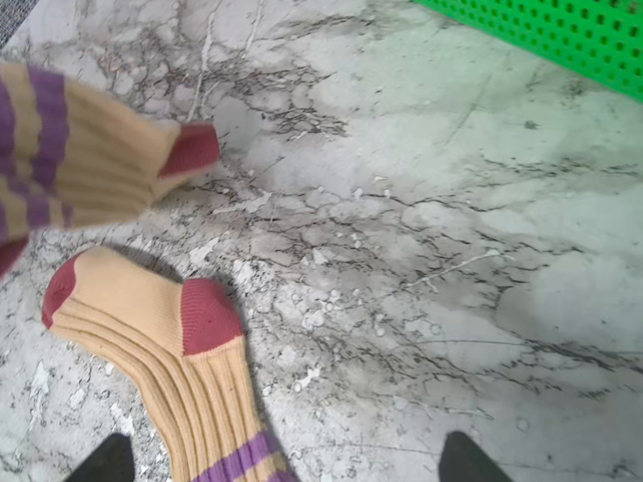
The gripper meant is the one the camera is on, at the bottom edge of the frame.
Operator: If the gripper moves 4 centimeters in the direction it points, is it still short of the held sock near column 1, row 164, or not?
[A] Yes
[B] No
Robot: A
Operator: From the hand camera, give the held sock near column 1, row 164's vertical offset from the gripper centerline.
[A] up by 4.3 centimeters
[B] down by 4.3 centimeters
Robot: A
Operator: How far should you strafe to line up with the held sock near column 1, row 164?
[A] right by 11.2 centimeters
[B] left by 11.2 centimeters
Robot: B
